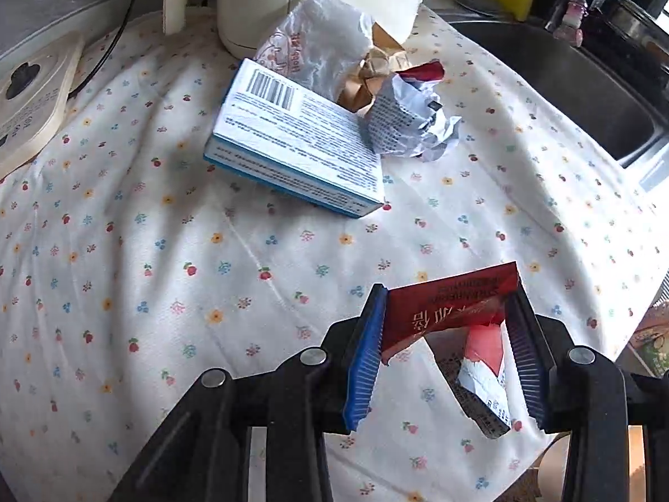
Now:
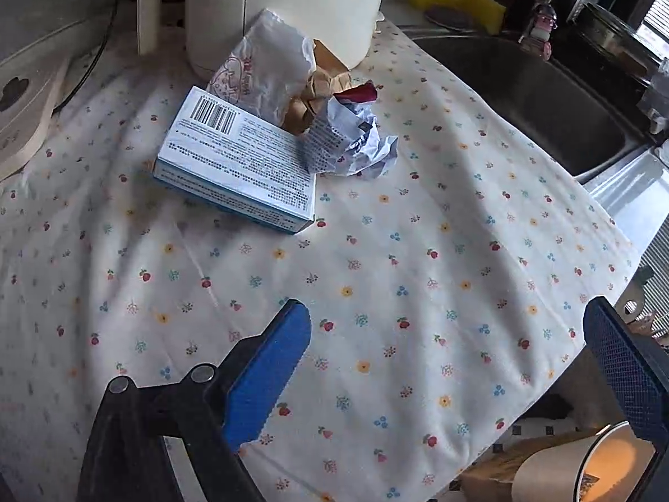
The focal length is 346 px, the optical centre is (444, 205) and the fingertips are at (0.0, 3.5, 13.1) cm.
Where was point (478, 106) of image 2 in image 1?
[526, 90]
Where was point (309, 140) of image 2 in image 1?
[374, 119]
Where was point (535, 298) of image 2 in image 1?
[598, 278]
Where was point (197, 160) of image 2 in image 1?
[259, 138]
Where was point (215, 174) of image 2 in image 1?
[280, 153]
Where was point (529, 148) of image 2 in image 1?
[576, 133]
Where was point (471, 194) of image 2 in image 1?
[533, 176]
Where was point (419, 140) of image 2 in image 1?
[473, 122]
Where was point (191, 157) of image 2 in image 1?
[252, 134]
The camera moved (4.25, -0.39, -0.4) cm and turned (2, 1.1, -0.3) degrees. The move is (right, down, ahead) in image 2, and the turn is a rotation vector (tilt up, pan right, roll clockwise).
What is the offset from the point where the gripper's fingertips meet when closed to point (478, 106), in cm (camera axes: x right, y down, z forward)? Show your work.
In image 1: (526, 90)
Lens distortion: too large to triangulate
Depth by eye ≈ 34.3 cm
Right of the camera ≈ 3.5 cm
Down from the camera ≈ -10.0 cm
Offset = (right, down, depth) - fingertips = (3.5, -10.0, 34.3) - (0.0, 3.5, 13.1) = (3.5, -13.5, 21.2) cm
If I closed now, would that point be between the fingertips? no
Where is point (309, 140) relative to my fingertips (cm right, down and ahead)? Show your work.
In image 1: (374, 119)
Lens distortion: too large to triangulate
Depth by eye ≈ 21.7 cm
Right of the camera ≈ -9.1 cm
Down from the camera ≈ -4.3 cm
Offset = (right, down, depth) - fingertips = (-9.1, -4.3, 21.7) - (0.0, 3.5, 13.1) = (-9.1, -7.8, 8.6) cm
If I closed now, would that point be between the fingertips? no
